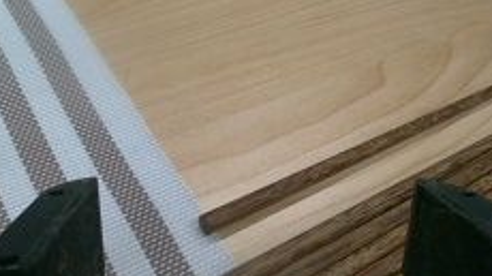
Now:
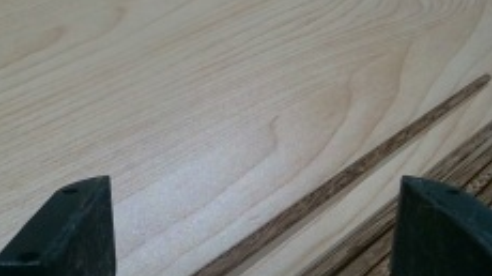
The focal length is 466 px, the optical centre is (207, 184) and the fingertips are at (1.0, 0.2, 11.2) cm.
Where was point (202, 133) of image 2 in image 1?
[319, 65]
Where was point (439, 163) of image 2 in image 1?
out of view
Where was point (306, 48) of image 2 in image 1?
[410, 10]
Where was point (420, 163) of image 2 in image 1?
out of view
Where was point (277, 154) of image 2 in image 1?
[384, 89]
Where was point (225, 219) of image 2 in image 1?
[339, 132]
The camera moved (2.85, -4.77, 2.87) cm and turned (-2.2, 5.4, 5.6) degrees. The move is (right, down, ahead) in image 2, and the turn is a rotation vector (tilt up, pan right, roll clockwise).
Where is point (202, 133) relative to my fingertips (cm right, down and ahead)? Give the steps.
Same point in image 1: (319, 65)
Lens distortion: small
Corrected for the turn = (319, 65) rotated by (2.2, -5.4, -5.6) degrees = (262, 40)
Disparity in y = 40 - 133 = -93 px
Pixels from centre = 40 - 184 = -144 px
Depth = (focal length * move down - pixels from centre * move ahead) / disparity = (466 * (-4.77) - (-144) * 2.87) / (-93) = (-2222.82 - (-413.28)) / (-93) = -1809.54 / (-93) = 19.5 cm
Right of the camera = (x - centre x) * depth / focal length = (202 - 207) * 19.5 / 466 = -0.2 cm
Down from the camera = (y - centre y) * depth / focal length = (133 - 184) * 19.5 / 466 = -2.1 cm
Offset = (right, down, depth) - fingertips = (-0.2, -2.1, 19.5) - (1.0, 0.2, 11.2) = (-1.2, -2.3, 8.3) cm
Would the fingertips close on that exact spot? no
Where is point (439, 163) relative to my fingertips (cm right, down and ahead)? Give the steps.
Same point in image 1: out of view, so can't triangulate
Depth by eye ~ 20.3 cm
Right of the camera = (x - centre x) * depth / focal length = (439 - 207) * 20.3 / 466 = 10.1 cm
Down from the camera = (y - centre y) * depth / focal length = (163 - 184) * 20.3 / 466 = -0.9 cm
Offset = (right, down, depth) - fingertips = (10.1, -0.9, 20.3) - (1.0, 0.2, 11.2) = (9.1, -1.1, 9.1) cm
Would the fingertips close on that exact spot? no
